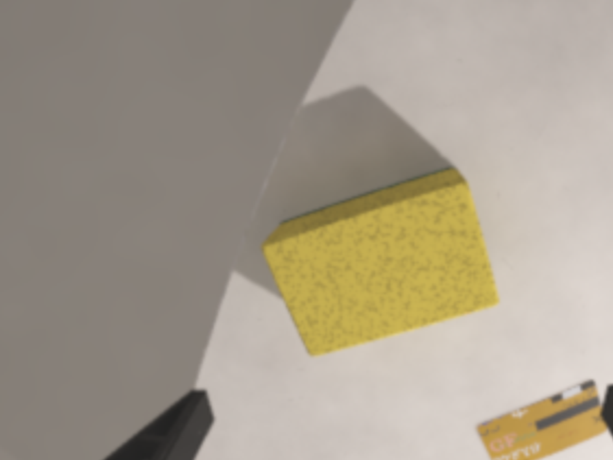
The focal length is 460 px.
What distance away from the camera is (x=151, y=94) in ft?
3.366

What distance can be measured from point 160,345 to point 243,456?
3.251 feet

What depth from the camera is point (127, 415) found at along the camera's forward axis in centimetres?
133.4

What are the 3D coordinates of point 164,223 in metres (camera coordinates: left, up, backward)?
(0.353, 0.021, -1.109)

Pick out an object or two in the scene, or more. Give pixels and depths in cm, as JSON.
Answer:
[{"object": "sponge", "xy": [382, 262], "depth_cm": 20.5}, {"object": "card", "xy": [544, 428], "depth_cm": 25.7}]

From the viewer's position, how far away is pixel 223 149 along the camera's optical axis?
102.8 centimetres

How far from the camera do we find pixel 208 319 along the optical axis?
116.2cm

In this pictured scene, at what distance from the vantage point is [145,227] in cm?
112.4

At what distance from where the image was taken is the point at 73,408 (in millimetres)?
1387

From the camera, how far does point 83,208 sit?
3.761 feet

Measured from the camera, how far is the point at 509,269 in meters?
0.234

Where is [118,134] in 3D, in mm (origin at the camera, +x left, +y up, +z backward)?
(471, 239, -1069)
